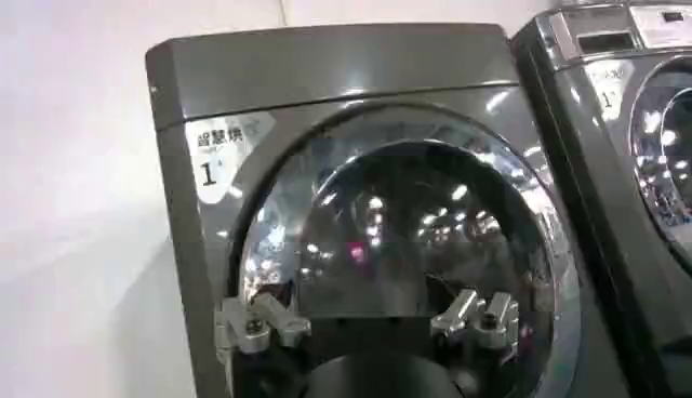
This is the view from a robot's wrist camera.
distance camera the spot at 418,34
Answer in mm. Format: JSON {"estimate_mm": 679}
Given 900 millimetres, is the door seen at 411,239 nearer the camera than that? Format: JSON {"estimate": true}
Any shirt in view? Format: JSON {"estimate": false}
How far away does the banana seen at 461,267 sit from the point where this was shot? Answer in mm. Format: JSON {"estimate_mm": null}
